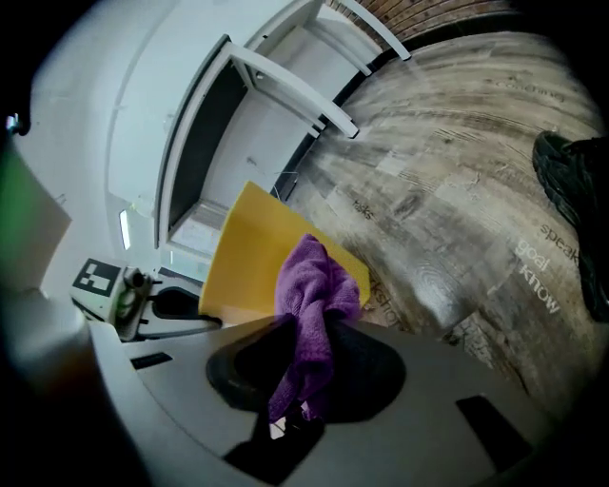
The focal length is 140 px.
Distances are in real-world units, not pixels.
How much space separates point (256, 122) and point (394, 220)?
1356mm

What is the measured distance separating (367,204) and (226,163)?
4.403 ft

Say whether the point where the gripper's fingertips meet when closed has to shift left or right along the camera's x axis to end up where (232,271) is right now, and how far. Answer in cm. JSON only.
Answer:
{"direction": "left", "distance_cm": 6.6}

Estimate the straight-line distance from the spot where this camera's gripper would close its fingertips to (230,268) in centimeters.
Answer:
7.7

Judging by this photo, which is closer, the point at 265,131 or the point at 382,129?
the point at 382,129

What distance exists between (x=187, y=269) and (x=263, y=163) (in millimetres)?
2364

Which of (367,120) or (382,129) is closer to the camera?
(382,129)

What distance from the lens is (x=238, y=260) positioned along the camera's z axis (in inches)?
5.25

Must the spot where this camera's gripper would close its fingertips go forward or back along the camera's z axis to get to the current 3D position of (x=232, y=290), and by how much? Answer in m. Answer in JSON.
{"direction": "forward", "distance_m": 0.020}

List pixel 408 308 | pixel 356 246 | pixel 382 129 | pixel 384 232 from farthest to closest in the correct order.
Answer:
pixel 382 129
pixel 356 246
pixel 384 232
pixel 408 308

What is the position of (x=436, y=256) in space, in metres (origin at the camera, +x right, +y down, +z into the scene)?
(0.222, 0.019, 0.200)

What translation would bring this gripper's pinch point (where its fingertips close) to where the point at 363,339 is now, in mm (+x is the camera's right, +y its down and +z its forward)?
(34, -7, -45)

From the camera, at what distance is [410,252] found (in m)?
0.244

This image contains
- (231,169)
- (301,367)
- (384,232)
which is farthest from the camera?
(231,169)

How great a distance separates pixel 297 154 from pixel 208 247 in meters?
1.262

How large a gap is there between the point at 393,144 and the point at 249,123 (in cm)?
120.6

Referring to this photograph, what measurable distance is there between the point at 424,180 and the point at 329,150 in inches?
27.03

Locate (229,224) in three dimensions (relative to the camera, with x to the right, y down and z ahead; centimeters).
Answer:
(-7.8, -2.0, 13.2)

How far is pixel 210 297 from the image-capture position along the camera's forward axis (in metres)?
0.116

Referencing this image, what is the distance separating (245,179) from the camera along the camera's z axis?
4.137ft

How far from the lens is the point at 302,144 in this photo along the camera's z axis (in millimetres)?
1165

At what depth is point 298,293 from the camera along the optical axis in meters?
0.104

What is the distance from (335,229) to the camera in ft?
1.521

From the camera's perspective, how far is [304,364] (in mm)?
77

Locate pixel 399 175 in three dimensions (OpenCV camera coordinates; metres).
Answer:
(0.238, -0.183, 0.318)

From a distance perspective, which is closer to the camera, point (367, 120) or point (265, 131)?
point (367, 120)

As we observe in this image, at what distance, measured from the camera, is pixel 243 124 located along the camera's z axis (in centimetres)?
94.4
